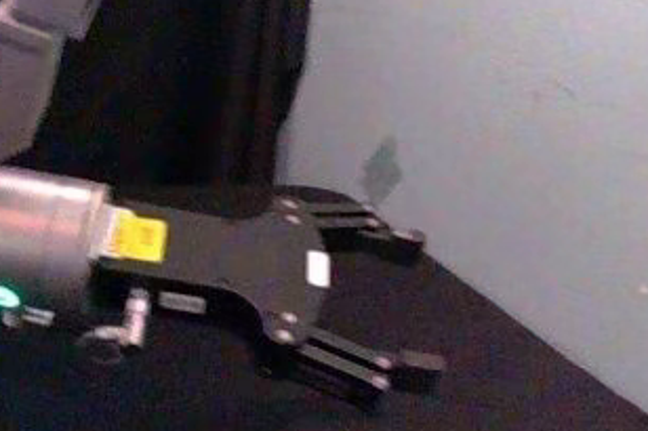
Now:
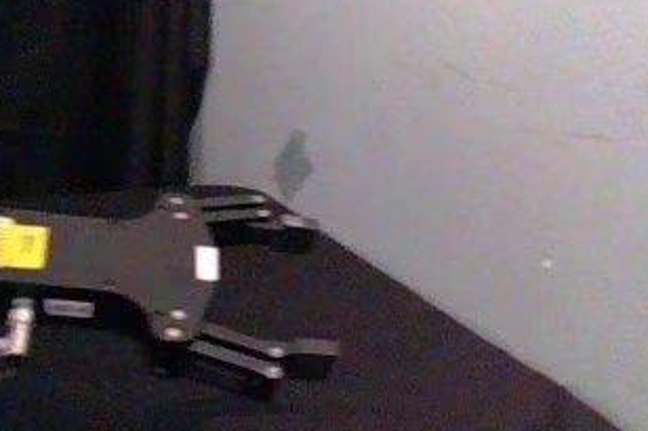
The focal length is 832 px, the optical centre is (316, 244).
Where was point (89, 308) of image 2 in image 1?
[201, 303]
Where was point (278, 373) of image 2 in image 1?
[385, 383]
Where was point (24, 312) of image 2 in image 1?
[140, 303]
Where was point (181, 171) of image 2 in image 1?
[268, 171]
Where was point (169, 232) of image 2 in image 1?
[282, 235]
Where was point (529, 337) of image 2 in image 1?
[618, 362]
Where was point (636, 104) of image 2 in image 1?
out of view
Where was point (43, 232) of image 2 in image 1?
[161, 226]
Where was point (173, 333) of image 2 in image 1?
[283, 335]
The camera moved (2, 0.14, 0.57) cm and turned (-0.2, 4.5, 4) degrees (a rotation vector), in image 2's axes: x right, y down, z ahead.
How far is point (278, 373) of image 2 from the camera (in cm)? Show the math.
In image 1: (385, 383)
Lens distortion: small
With the camera's turn undone = (385, 383) rotated by (0.2, -4.5, -4) degrees = (329, 377)
Disparity in x = 329 - 278 = 51 px
Pixels from centre = 329 - 316 = 13 px
Depth = (focal length * move right - pixels from centre * move ahead) / disparity = (832 * 2 - 13 * 0.57) / 51 = (1664 - 7.41) / 51 = 1656.59 / 51 = 32.5 cm
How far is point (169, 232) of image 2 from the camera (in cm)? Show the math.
In image 1: (282, 235)
Lens distortion: small
With the camera's turn undone = (282, 235) rotated by (0.2, -4.5, -4) degrees = (216, 237)
Disparity in x = 216 - 169 = 47 px
Pixels from centre = 216 - 316 = -100 px
Depth = (focal length * move right - pixels from centre * move ahead) / disparity = (832 * 2 - (-100) * 0.57) / 47 = (1664 - (-57)) / 47 = 1721 / 47 = 36.6 cm
